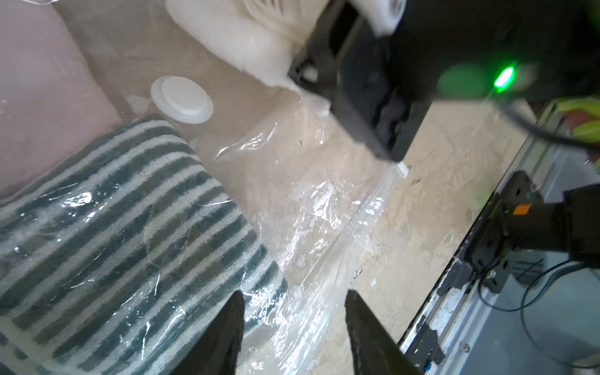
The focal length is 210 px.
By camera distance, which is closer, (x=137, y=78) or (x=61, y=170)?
(x=61, y=170)

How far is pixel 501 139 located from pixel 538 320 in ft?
0.916

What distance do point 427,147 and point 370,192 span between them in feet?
0.409

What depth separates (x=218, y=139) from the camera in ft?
0.743

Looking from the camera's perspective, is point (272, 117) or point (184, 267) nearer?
point (184, 267)

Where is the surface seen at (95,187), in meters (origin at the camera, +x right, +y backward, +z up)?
(-0.140, -0.144, -0.002)

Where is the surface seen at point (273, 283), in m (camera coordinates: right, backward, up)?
(-0.021, -0.181, -0.080)

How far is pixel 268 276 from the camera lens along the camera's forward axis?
180mm

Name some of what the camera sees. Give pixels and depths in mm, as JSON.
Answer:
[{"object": "vacuum bag", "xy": [308, 210], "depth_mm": 246}, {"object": "striped towel", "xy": [114, 210], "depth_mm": 148}]

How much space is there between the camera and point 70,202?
0.457ft

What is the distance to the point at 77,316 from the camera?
5.38 inches

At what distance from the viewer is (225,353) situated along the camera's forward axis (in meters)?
0.071

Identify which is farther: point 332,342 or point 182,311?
point 332,342

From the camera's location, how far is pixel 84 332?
13.7 cm

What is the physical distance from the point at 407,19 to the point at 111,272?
218 millimetres

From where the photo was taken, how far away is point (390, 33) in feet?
0.273

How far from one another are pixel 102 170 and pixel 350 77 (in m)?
0.172

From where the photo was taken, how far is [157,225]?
15.6 cm
